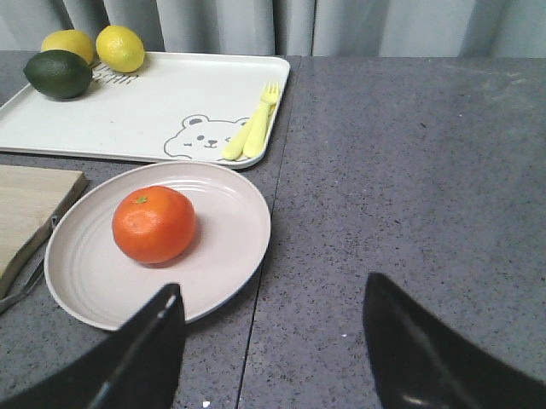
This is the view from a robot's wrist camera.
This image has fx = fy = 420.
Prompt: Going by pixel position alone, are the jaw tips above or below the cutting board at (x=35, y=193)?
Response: below

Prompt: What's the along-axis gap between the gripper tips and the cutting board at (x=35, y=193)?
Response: about 32.2cm

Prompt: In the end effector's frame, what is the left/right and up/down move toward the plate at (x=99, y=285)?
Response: left: 14.9cm / down: 12.9cm

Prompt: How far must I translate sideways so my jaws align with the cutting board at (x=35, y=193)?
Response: left: 24.9cm

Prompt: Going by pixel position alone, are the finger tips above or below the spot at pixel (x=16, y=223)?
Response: below

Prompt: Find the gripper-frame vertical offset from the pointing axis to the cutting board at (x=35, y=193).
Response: down: 8.4cm

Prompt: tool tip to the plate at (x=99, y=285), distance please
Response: about 29.2cm

